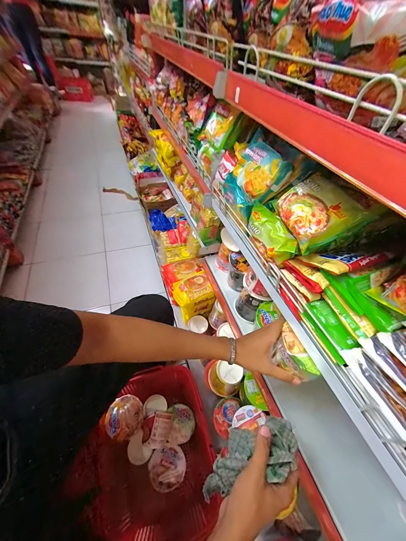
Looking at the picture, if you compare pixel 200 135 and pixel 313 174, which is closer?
pixel 313 174

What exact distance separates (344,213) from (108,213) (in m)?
1.573

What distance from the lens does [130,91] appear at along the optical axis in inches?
73.21

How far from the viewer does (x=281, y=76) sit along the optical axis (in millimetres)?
287

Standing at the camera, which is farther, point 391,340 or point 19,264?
point 19,264

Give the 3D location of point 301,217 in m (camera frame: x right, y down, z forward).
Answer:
(0.165, -0.089, 0.352)

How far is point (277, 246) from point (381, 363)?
20.9 cm

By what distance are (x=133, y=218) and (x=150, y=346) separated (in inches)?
55.81

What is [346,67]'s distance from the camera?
20.9 centimetres

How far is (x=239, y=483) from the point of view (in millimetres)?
306

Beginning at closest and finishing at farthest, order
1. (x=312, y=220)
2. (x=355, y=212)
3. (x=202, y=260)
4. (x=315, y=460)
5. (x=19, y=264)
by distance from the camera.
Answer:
(x=355, y=212) < (x=312, y=220) < (x=315, y=460) < (x=202, y=260) < (x=19, y=264)

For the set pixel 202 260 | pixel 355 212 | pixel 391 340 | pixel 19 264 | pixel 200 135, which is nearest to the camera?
pixel 391 340

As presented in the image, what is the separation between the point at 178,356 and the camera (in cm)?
40.2

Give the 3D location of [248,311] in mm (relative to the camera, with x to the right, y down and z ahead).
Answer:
(134, 120, 612)

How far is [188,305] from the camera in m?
0.734

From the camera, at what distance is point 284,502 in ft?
0.985

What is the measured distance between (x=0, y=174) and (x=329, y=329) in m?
1.872

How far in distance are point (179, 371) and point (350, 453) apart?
0.501 meters

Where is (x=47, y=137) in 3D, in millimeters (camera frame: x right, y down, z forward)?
(-1444, -1242, 1947)

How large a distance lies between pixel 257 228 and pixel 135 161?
5.549 ft

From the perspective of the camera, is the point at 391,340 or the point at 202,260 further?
the point at 202,260

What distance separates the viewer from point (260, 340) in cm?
41.4

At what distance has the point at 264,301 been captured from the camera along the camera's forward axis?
552mm
